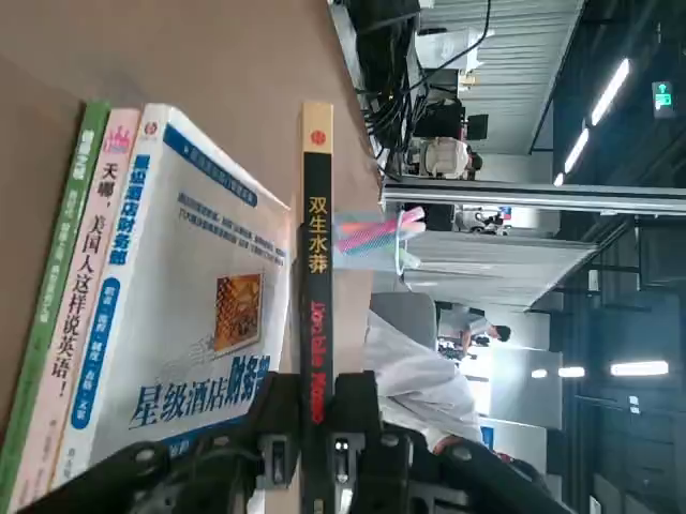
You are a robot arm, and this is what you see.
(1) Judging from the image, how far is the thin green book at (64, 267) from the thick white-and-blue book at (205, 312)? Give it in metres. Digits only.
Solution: 0.069
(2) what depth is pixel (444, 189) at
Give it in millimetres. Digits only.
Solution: 885
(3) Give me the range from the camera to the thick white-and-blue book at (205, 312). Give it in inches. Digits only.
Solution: 8.7
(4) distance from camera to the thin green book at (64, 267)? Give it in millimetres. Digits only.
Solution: 177
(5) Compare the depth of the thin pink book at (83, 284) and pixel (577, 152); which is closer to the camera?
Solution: thin pink book at (83, 284)
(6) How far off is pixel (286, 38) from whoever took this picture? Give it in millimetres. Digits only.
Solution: 396
